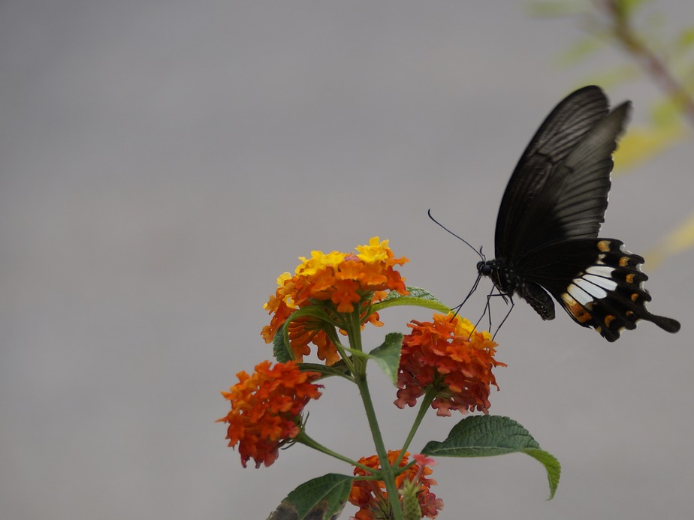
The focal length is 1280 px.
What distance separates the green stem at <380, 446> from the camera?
0.249 m

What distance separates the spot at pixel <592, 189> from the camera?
0.306 m

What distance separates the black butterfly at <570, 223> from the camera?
0.316 m

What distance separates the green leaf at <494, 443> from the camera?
0.249 m

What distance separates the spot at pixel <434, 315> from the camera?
0.262 m

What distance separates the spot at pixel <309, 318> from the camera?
0.257 m

